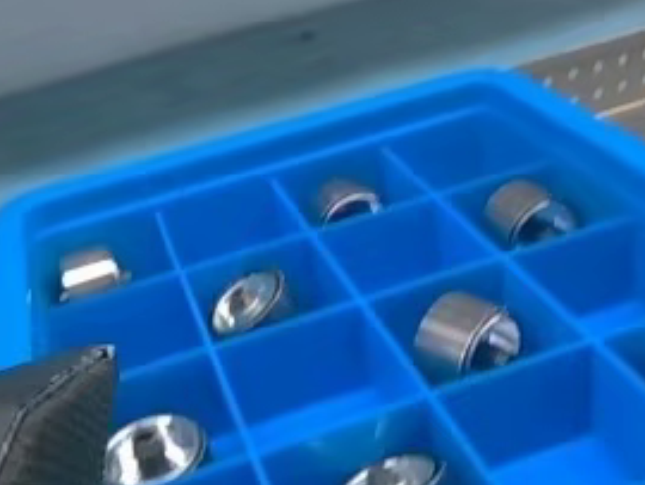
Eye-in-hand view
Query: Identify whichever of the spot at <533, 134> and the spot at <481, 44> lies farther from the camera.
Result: the spot at <481, 44>
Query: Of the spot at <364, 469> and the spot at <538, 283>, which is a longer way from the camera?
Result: the spot at <538, 283>
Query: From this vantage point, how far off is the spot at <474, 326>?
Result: 298 millimetres
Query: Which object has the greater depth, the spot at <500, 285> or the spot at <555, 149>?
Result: the spot at <555, 149>
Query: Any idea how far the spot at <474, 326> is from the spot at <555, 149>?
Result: 112 millimetres
